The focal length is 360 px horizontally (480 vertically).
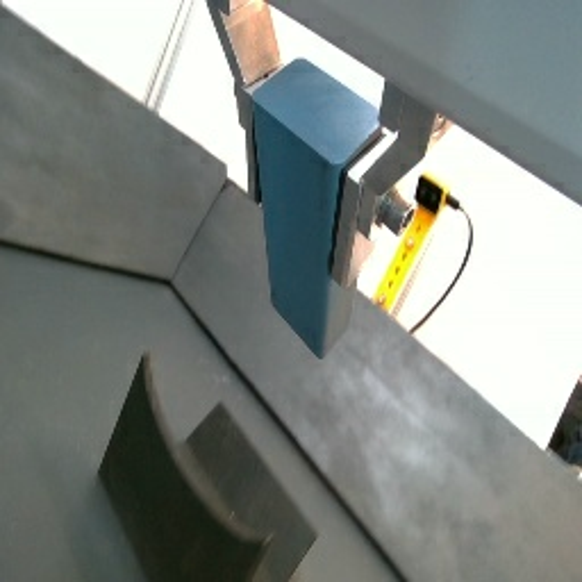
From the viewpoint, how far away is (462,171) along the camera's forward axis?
57.7 centimetres

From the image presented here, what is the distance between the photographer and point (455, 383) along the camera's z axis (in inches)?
17.74

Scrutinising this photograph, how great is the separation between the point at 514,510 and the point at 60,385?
446 millimetres

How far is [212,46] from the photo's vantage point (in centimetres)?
92.7

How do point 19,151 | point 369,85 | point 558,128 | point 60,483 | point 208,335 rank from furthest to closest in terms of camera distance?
point 369,85 → point 208,335 → point 19,151 → point 60,483 → point 558,128

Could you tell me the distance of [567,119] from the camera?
5.8cm

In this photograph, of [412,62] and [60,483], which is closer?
[412,62]

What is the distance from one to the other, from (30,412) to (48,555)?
0.088m

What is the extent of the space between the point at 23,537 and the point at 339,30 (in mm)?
235

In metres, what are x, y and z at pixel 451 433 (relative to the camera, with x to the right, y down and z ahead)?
(0.196, 0.123, 0.416)

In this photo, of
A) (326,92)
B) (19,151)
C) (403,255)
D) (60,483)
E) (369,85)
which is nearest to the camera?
(326,92)

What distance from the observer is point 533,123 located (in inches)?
2.41

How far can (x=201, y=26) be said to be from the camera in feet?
3.158

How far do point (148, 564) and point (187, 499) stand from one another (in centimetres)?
4.6

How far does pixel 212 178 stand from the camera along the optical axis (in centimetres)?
66.6

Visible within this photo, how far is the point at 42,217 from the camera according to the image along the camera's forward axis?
0.405 meters

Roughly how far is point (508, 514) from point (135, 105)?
2.034 ft

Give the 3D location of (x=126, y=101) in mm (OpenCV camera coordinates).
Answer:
(-232, -212, 519)

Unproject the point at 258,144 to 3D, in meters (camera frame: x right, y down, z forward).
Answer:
(-0.010, -0.042, 0.133)

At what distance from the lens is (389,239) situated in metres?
0.634

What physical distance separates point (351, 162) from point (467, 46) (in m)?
0.049

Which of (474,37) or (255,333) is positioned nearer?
(474,37)

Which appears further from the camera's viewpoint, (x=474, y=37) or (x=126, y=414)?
(x=126, y=414)
